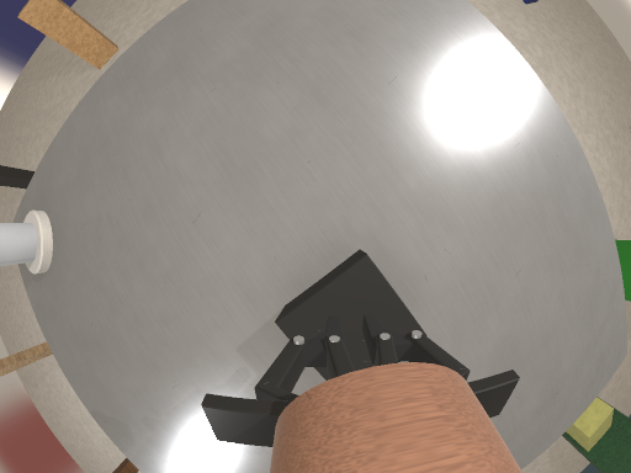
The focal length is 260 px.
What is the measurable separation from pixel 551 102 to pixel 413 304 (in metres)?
0.279

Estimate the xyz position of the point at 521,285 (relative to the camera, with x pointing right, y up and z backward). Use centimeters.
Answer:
(19.3, -4.6, -18.6)

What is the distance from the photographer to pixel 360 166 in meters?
0.194

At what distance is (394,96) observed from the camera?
19.1cm

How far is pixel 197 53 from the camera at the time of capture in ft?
0.661

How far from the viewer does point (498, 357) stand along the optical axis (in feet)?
0.618

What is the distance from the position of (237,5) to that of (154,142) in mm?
180

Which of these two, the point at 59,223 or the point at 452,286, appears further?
the point at 59,223

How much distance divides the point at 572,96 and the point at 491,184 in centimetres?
210.0

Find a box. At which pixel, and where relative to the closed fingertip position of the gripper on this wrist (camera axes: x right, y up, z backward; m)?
(351, 304), offset (0.004, 0.003, -0.026)

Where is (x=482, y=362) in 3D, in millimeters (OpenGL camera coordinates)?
(158, -119, -190)

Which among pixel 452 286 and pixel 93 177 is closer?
pixel 452 286

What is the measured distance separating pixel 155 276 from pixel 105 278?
0.079 meters

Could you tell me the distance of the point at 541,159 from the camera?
18.1 centimetres

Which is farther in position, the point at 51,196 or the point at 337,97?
the point at 51,196

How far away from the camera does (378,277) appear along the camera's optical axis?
0.505 ft

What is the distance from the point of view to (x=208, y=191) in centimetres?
20.2

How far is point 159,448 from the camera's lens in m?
0.216
